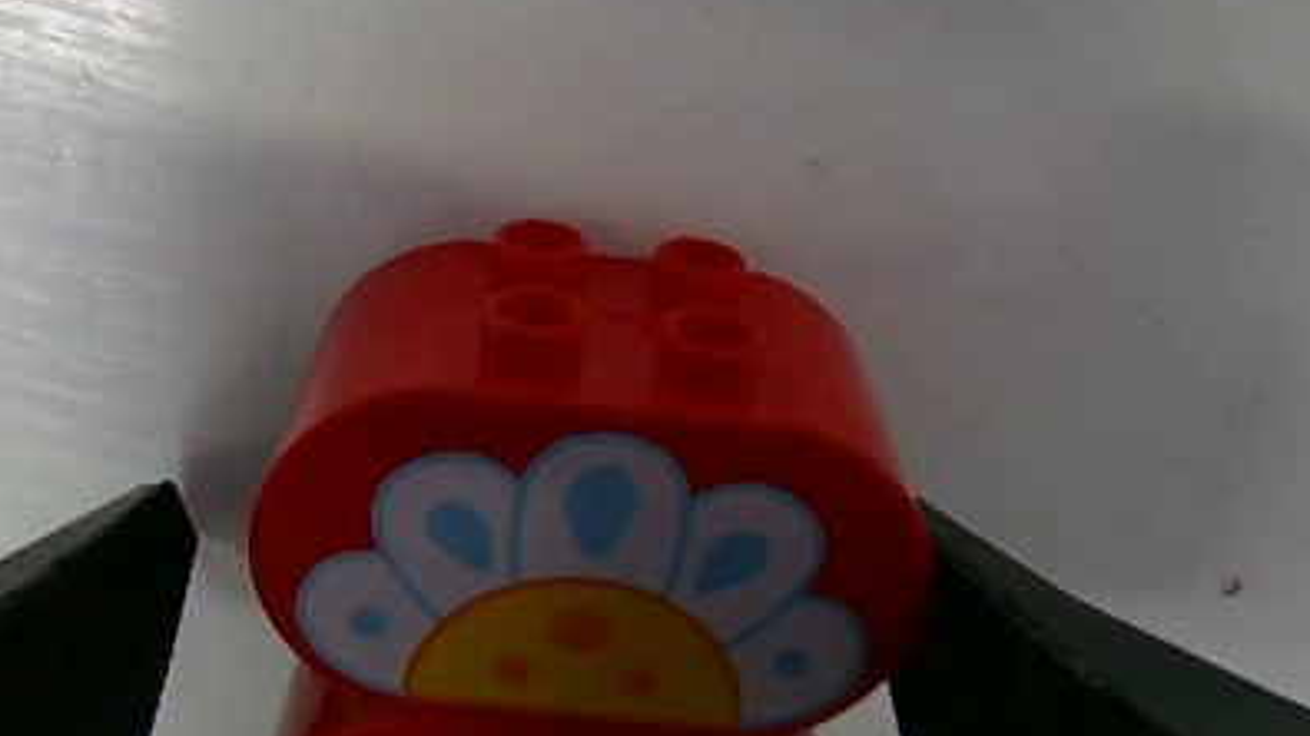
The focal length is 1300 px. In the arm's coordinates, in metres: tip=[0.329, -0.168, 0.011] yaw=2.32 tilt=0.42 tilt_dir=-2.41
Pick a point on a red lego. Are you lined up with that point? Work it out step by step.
Red lego: pixel (591, 535)
Going straight down, the gripper lands at: (524, 513)
Gap right in the image ≈ 0.007 m
Gap up in the image ≈ 0.018 m
Image right, in the arm's axes = (cos(yaw), sin(yaw)) = (cos(2.32), sin(2.32)) = (-0.681, 0.732)
Image up, in the arm's axes = (-sin(yaw), cos(yaw)) = (-0.732, -0.681)
Move = gap right × image right + gap up × image up = 0.007 × (-0.681, 0.732) + 0.018 × (-0.732, -0.681) = (-0.018, -0.007) m
Target = tip + move = (0.329, -0.168) + (-0.018, -0.007) = (0.311, -0.175) m
Length of the move = √((-0.018)² + (-0.007)²) = 0.019 m
Lined up (within 0.02 m)? 0.019 < 0.02, so yes
